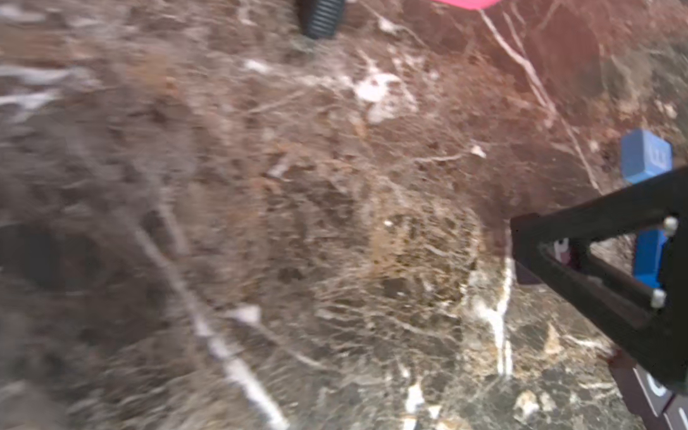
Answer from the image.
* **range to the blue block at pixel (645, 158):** 26.7 centimeters.
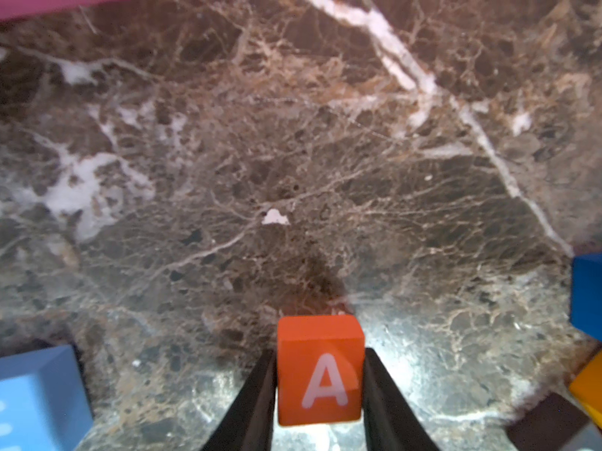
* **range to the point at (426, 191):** 9.4 centimeters.
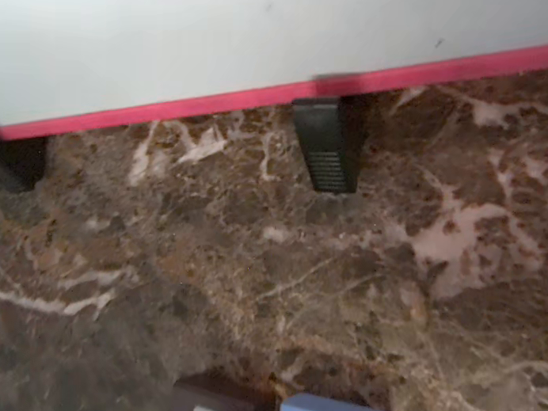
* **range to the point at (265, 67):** 14.9 centimeters.
